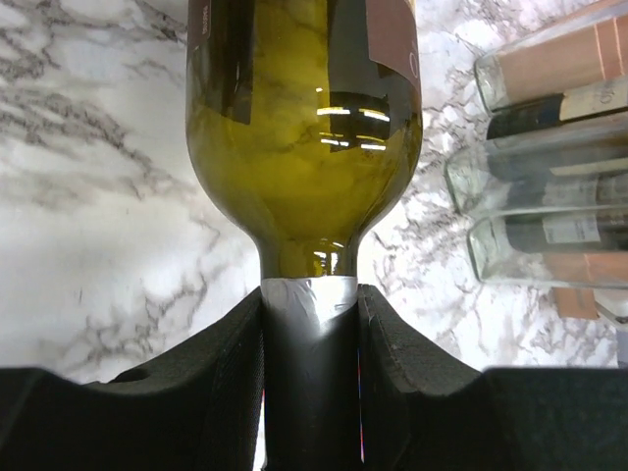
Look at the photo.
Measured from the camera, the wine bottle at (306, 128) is 105mm away.
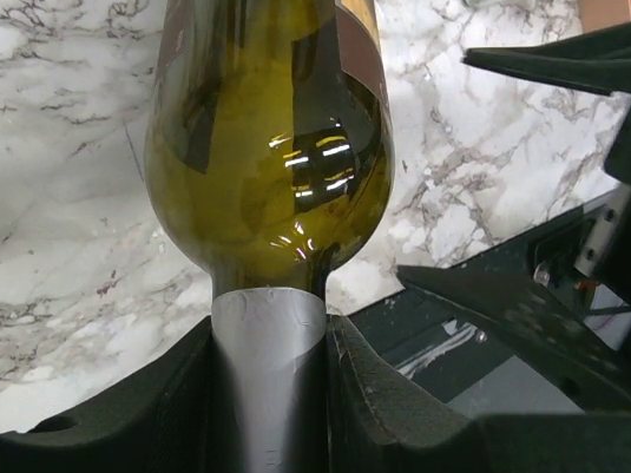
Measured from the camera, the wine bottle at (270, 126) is 124mm away.
